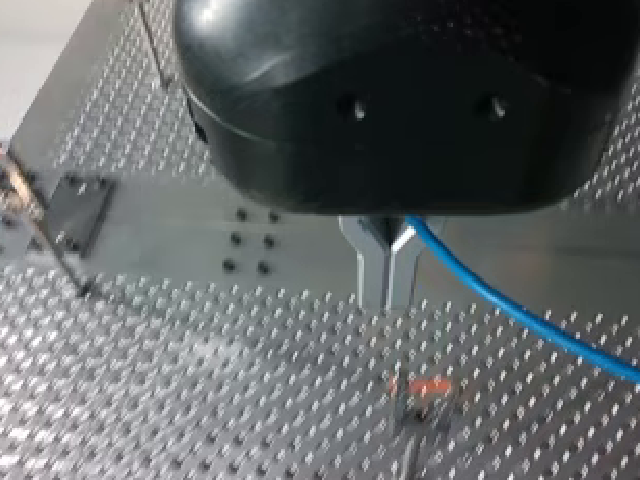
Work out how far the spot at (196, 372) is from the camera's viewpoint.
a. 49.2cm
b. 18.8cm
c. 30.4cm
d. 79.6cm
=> a.
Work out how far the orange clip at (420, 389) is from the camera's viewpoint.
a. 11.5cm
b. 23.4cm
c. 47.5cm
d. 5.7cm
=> c.
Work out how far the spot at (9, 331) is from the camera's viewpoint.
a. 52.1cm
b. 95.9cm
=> a.
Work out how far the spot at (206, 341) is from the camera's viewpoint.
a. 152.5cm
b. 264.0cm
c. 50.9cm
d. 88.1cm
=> c.
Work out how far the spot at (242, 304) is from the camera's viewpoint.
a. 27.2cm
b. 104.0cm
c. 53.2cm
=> c.
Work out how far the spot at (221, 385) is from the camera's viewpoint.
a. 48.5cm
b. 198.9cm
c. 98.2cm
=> a.
